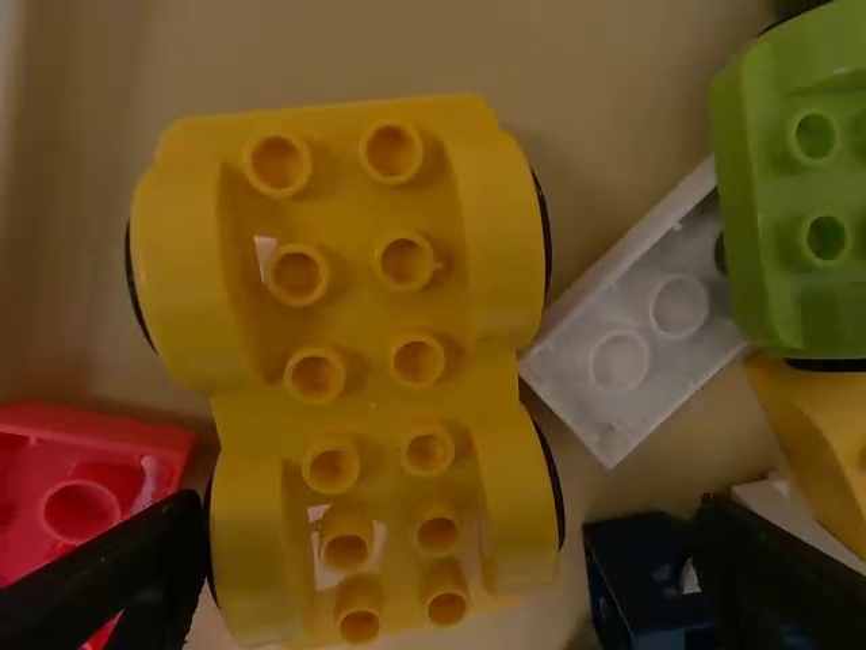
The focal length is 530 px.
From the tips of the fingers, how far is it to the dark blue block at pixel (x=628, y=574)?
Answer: About 4.5 cm straight-line.
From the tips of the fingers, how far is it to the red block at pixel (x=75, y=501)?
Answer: About 6.5 cm straight-line.
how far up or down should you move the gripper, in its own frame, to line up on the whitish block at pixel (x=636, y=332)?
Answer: You'd move 2.8 cm up.
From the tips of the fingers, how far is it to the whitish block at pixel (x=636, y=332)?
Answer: About 5.0 cm straight-line.
